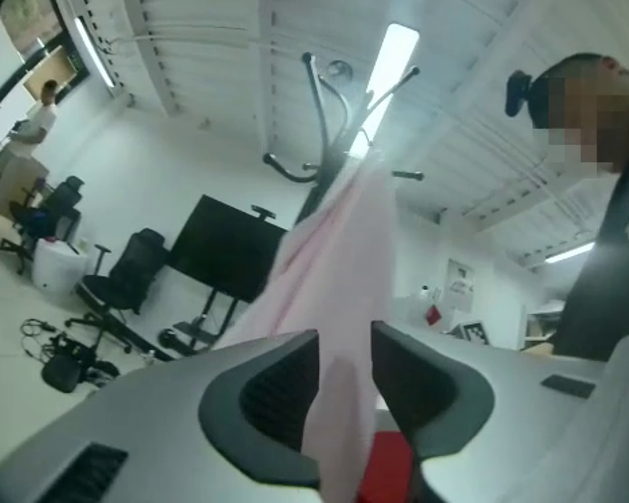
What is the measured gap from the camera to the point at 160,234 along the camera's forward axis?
1957 mm

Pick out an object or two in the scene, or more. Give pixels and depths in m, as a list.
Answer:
- wall sheets (462, 287): 2.079 m

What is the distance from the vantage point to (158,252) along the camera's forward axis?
6.216 ft

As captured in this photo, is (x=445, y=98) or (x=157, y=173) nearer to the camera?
(x=445, y=98)

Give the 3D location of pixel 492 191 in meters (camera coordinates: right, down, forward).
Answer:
(2.046, -0.663, 1.730)

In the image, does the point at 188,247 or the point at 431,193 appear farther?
the point at 431,193

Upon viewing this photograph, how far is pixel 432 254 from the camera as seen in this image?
2.35 meters

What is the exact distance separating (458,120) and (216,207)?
2.15 m

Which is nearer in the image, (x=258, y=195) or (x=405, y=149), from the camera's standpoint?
(x=405, y=149)

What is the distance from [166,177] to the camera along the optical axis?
2.20m

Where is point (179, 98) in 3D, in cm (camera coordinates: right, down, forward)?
(-200.8, -208.3, 216.4)

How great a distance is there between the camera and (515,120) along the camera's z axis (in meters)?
0.95

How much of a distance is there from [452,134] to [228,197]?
2.46 m

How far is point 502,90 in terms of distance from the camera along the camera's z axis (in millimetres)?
829

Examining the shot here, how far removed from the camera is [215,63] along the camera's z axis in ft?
5.08

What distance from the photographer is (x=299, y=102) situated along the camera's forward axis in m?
1.76

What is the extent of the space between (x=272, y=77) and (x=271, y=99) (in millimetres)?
258

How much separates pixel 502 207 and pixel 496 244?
0.94m
